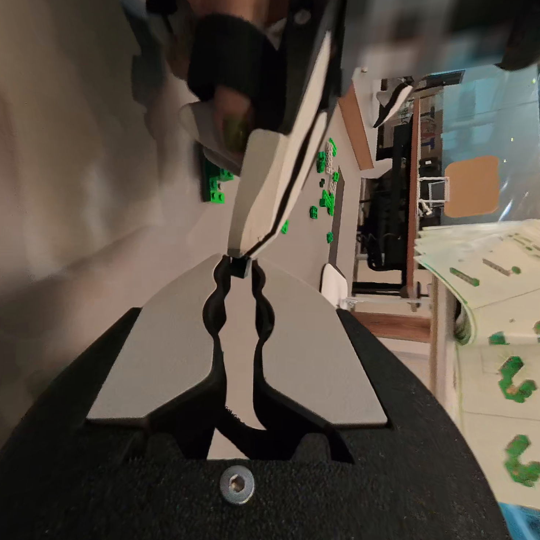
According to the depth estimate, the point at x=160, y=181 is 7.0 inches from the camera.
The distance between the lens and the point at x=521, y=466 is 15.0 inches.
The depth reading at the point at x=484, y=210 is 68.8 inches.
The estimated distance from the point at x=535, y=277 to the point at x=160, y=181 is 18.1 inches.
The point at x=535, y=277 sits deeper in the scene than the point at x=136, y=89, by 9.6 inches.
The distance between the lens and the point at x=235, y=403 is 9.9 inches.
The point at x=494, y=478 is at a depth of 14.9 inches.
